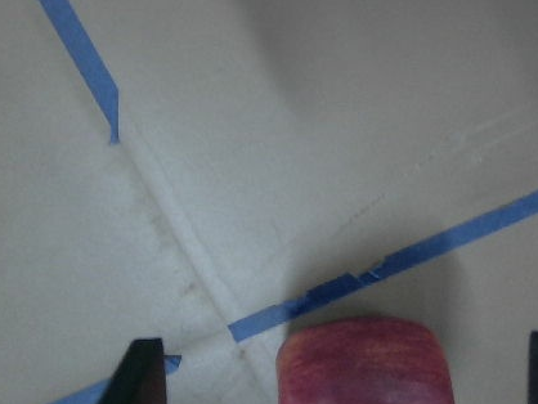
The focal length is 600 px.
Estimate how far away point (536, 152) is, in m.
0.241
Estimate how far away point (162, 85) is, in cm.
23.2
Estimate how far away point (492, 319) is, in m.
0.262
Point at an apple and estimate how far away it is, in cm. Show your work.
Pixel: (361, 377)
Edge pixels: (278, 378), (449, 378)
Apparent size = 449 - 278 = 171 px
Actual size ≈ 6.4 cm
Depth = focal length × actual size / apparent size = 600 × 6.4 / 171 = 22.5 cm
